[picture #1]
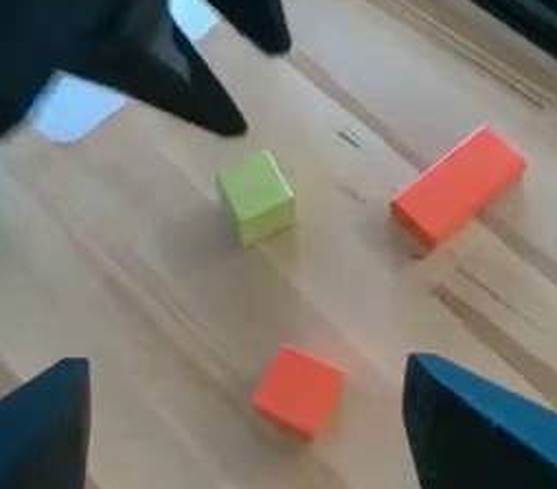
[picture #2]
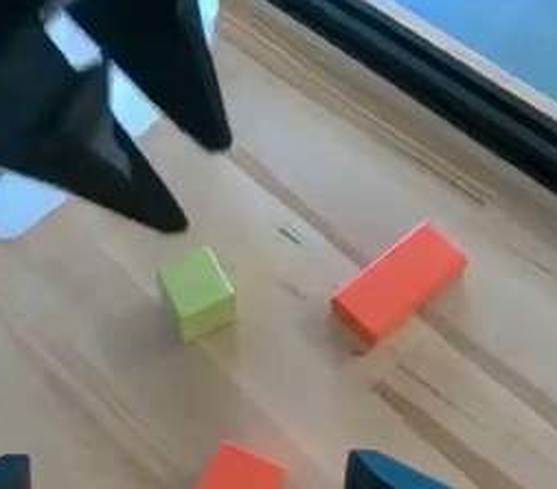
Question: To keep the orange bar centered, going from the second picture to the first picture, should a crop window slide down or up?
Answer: up

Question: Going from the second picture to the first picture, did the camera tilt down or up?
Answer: down

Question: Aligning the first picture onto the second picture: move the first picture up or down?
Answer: down

